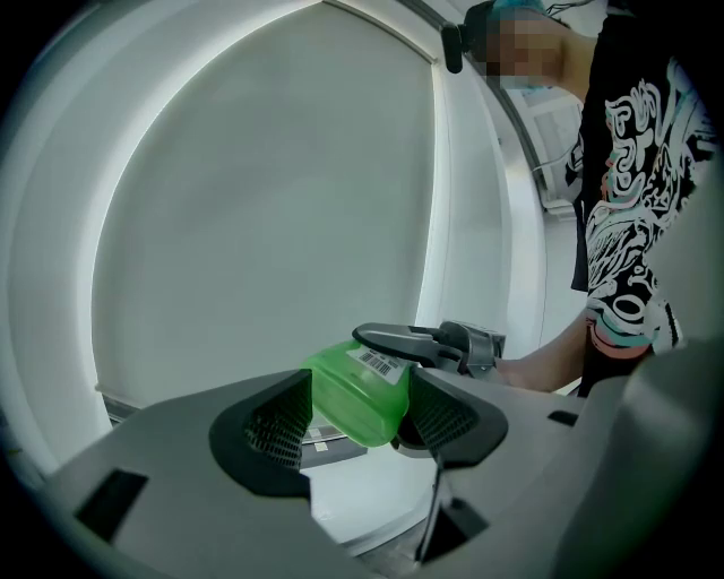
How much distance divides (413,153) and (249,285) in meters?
0.72

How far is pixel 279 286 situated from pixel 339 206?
0.29m

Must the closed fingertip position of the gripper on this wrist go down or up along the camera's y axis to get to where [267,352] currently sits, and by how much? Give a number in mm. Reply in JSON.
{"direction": "down", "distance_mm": 132}

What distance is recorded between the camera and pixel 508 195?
380mm

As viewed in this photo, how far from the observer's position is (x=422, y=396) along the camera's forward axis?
0.07 metres

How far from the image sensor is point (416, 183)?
54.4 centimetres

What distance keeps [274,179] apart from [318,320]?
420 mm

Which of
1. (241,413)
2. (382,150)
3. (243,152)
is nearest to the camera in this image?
(241,413)

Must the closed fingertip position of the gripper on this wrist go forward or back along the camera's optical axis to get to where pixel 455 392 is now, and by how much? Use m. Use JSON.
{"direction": "back", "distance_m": 0.053}

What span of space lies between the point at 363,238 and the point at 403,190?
230 millimetres

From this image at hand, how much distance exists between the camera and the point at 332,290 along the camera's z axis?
0.49 metres

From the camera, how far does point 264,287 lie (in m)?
0.42

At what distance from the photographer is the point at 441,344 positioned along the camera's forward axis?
0.601 feet

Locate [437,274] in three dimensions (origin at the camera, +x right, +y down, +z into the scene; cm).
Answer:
(25.6, -4.9, 55.6)

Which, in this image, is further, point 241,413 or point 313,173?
point 313,173

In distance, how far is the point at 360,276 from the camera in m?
0.51

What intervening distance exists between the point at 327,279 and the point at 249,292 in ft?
0.72

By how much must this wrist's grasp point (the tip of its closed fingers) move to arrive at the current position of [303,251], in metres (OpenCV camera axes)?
(-0.169, -0.155, 0.339)

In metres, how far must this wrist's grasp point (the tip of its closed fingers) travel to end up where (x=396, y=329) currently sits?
0.07

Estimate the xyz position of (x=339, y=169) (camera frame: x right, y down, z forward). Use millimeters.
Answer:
(-68, -363, 454)

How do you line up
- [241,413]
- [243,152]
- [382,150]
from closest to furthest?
[241,413]
[243,152]
[382,150]

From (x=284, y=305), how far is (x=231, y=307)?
0.15 metres

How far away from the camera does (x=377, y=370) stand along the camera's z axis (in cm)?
13.1

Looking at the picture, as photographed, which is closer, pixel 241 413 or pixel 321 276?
pixel 241 413

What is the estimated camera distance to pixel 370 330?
16.9cm

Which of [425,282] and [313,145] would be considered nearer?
[313,145]

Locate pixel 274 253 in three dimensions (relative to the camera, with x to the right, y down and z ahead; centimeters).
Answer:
(-23.5, -9.3, 42.3)
